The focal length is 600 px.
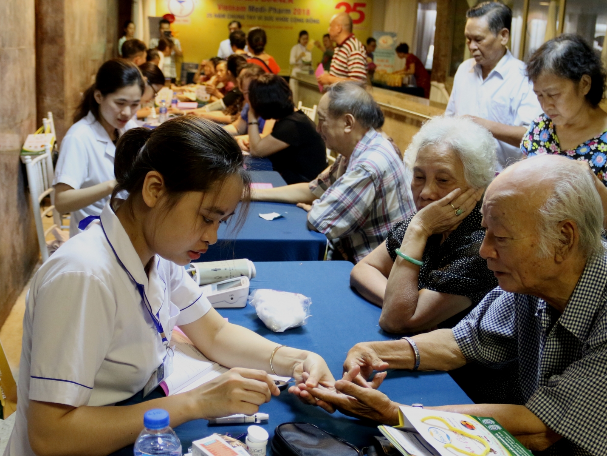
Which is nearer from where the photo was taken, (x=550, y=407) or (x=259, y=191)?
(x=550, y=407)

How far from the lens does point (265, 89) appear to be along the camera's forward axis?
455cm

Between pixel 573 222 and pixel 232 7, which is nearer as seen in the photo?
pixel 573 222

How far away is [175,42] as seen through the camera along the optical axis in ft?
42.6

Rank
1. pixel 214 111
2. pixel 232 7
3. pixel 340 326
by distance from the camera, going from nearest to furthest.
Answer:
pixel 340 326 < pixel 214 111 < pixel 232 7

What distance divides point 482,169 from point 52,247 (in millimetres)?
2555

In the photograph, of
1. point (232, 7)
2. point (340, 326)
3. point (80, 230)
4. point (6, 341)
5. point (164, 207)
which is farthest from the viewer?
point (232, 7)

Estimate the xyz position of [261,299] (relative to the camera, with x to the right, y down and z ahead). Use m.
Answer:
(-0.13, 0.22, 1.89)

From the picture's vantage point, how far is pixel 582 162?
1.36 metres

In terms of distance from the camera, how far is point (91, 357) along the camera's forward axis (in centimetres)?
115

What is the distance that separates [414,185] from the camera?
85.2 inches

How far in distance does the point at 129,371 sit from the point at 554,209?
97 cm

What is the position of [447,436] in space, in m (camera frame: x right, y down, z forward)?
(0.28, 0.40, 1.16)

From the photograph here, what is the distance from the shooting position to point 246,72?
5875 mm

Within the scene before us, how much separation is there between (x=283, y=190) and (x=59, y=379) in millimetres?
2508

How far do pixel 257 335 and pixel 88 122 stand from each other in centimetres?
196

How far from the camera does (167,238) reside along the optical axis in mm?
1273

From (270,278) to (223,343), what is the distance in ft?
2.17

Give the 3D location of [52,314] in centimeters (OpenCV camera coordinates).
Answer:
(-45, 16, 111)

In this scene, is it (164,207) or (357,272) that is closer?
(164,207)

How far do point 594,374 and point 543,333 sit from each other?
0.22m

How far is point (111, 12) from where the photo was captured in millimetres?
9877

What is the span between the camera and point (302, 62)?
46.8ft
